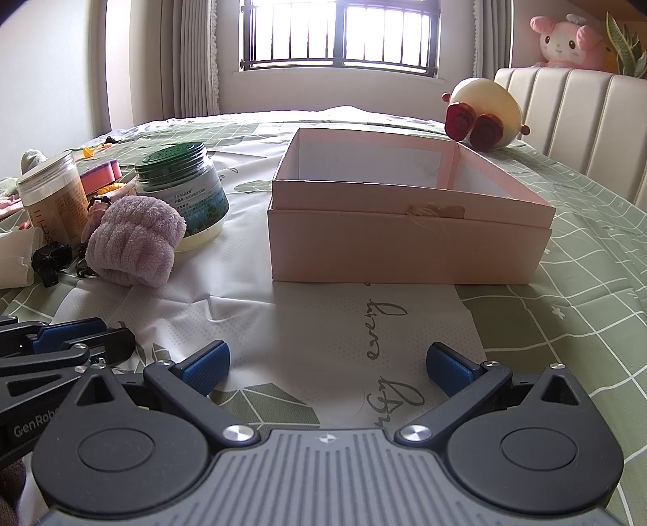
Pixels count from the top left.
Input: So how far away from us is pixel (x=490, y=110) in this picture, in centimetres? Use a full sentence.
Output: Along the camera's viewing axis, pixel (x=490, y=110) is 62.0 cm out.
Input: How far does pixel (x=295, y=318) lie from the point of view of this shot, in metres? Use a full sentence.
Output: Pixel (x=295, y=318) has a depth from the camera of 0.170 m.
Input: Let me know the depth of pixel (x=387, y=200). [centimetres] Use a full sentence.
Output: Pixel (x=387, y=200) has a depth from the camera of 16.4 cm.
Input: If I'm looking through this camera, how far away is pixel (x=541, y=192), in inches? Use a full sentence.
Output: Pixel (x=541, y=192) is at a depth of 14.8 in.
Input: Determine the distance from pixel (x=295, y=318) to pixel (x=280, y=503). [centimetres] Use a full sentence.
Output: A string stretched from pixel (x=295, y=318) to pixel (x=280, y=503) would measure 13.3 cm.
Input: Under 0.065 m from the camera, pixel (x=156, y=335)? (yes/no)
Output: no
